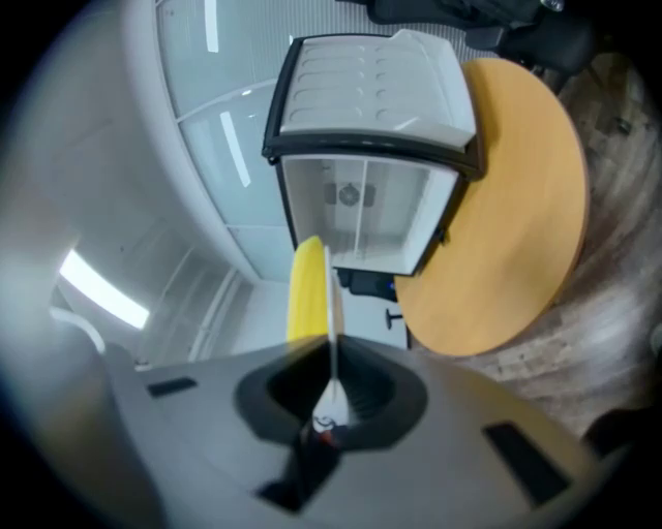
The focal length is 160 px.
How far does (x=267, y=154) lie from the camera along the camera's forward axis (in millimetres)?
269

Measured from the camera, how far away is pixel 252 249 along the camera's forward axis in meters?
1.71

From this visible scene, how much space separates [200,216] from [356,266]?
184.2 centimetres

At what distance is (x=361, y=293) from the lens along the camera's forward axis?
155.9cm

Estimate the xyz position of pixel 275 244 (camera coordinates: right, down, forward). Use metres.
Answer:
(-0.614, -0.181, 1.581)

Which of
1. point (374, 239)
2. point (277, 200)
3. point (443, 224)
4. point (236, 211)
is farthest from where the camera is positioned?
point (236, 211)

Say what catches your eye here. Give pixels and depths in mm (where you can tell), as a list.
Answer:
- fridge (363, 213)
- corn (304, 290): 136 mm
- plate (332, 311)

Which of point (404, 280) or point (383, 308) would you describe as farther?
point (383, 308)

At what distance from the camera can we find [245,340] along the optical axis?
6.191ft

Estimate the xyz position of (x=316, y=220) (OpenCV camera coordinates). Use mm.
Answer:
(-72, -168, 622)

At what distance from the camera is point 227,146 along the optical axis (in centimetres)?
81.3

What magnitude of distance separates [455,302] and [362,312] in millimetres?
1884

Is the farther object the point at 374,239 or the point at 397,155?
the point at 374,239

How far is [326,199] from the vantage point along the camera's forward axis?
58.4 cm

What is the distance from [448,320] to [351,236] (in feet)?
1.54

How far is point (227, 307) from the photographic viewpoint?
192.6 cm

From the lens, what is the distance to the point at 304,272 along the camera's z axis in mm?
138

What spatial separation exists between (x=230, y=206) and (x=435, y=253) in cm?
159.2
